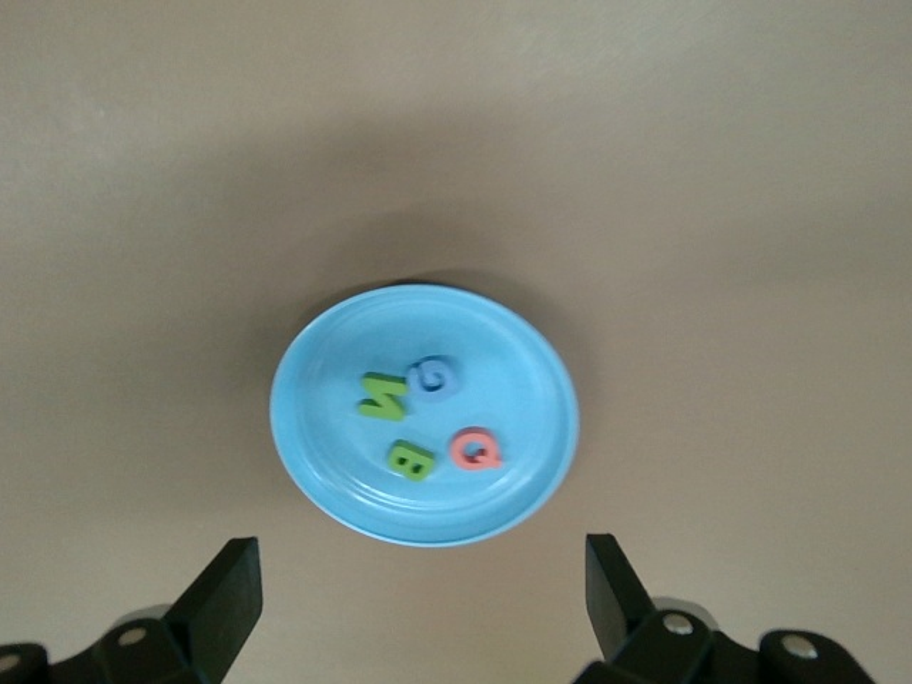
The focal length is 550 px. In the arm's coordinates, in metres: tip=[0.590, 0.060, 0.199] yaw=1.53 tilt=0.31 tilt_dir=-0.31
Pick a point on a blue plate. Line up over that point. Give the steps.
Blue plate: at (315, 429)
Spot straight below the gripper: (464, 314)
Offset right in the picture ≈ -0.103 m
Offset up in the picture ≈ -0.085 m
Picture right, in the arm's axes = (cos(yaw), sin(yaw)) = (cos(1.53), sin(1.53)) = (0.041, 0.999)
Picture up, in the arm's axes = (-sin(yaw), cos(yaw)) = (-0.999, 0.041)
Move = offset right × picture right + offset up × picture up = -0.103 × (0.041, 0.999) + (-0.085) × (-0.999, 0.041) = (0.081, -0.106) m
New position = tip + move = (0.590, 0.060) + (0.081, -0.106) = (0.671, -0.046) m
Length of the move = √(0.081² + (-0.106)²) = 0.133 m
Lined up already (within 0.02 m)? 0.133 ≥ 0.02, so no
